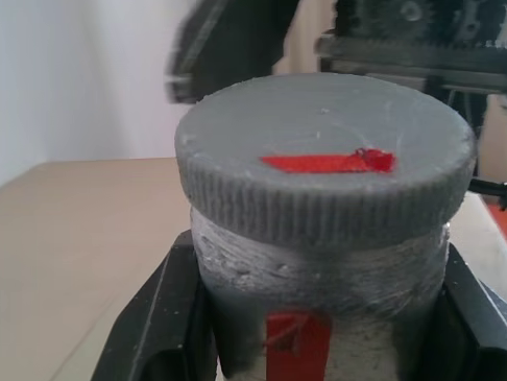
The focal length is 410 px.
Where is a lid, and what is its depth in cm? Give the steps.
Location: (327, 171)
Endpoints: (177, 160), (474, 160)
Apparent size = 474 − 177 = 297 px
Actual size ≈ 4.3 cm
Depth = focal length × actual size / apparent size = 410 × 4.3 / 297 = 5.9 cm
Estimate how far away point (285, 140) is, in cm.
6.2
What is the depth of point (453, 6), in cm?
10.8
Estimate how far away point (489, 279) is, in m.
0.370
